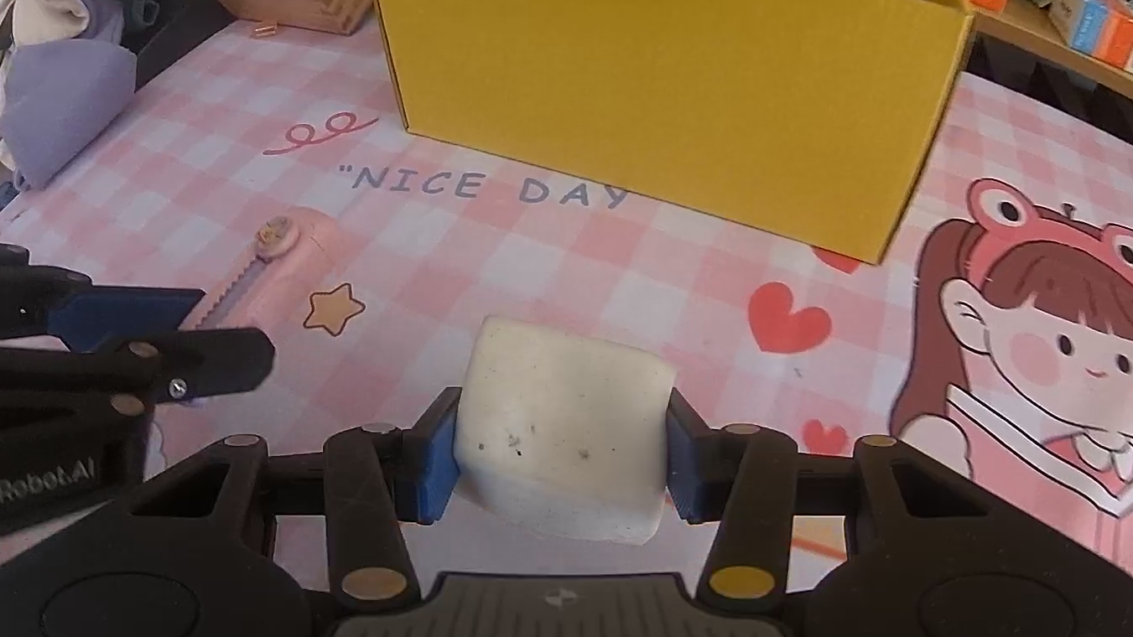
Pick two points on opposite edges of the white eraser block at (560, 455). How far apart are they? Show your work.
Real span: about 4.4 cm
Opposite edges: (545, 535), (584, 336)
Apparent span = sqrt((584 - 545)^2 + (535 - 336)^2) = 203 px
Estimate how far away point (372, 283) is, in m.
0.250
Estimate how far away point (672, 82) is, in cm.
22.5
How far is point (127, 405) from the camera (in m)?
0.096
